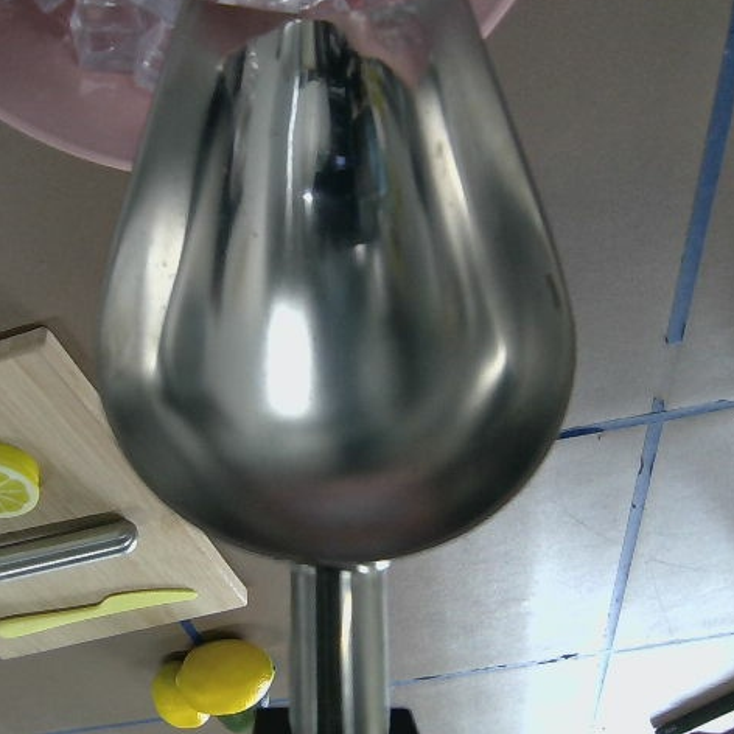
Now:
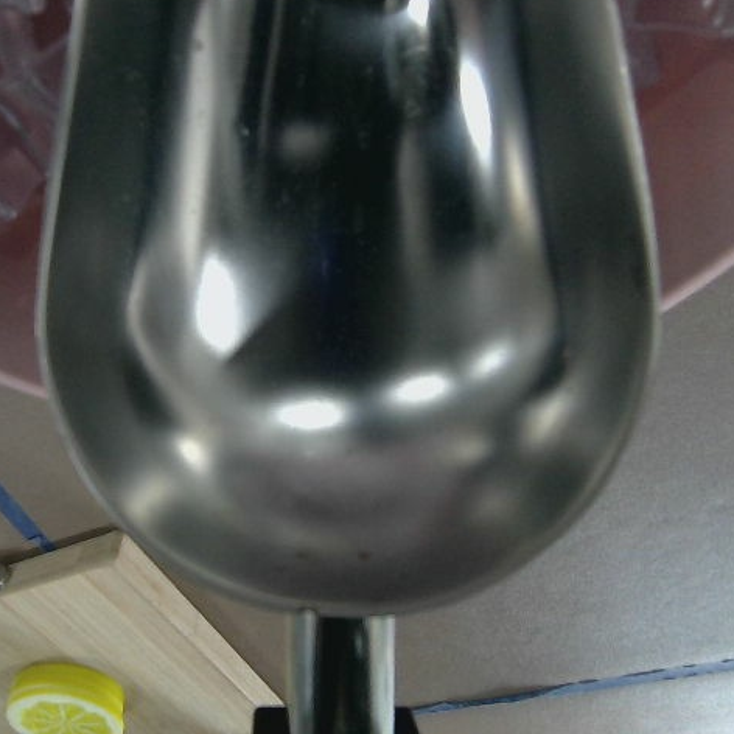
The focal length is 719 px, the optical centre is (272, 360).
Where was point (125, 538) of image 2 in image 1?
[48, 334]
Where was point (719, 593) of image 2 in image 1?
hidden
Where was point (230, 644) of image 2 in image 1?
hidden
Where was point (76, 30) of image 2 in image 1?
out of view
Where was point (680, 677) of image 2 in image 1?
hidden
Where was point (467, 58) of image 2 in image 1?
out of view
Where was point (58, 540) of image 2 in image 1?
out of view
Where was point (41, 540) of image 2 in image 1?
out of view
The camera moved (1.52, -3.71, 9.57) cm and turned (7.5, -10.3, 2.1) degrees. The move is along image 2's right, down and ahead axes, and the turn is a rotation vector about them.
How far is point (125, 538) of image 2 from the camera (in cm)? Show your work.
Match in image 1: (48, 334)
Lens distortion: small
Corrected for the turn = (48, 334) rotated by (-7.5, 10.3, -2.1) degrees = (184, 433)
Shift in y = 433 - 538 = -105 px
Pixels from centre = 433 - 360 = 73 px
Depth = (focal length · move down - pixels from centre · move ahead) / shift = (719 · (-3.71) - 73 · 9.57) / (-105) = (-2667.49 - 698.61) / (-105) = -3366.1 / (-105) = 32.1 cm
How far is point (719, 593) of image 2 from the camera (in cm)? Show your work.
Match in image 1: hidden, so can't triangulate
Depth by eye ≈ 32.7 cm
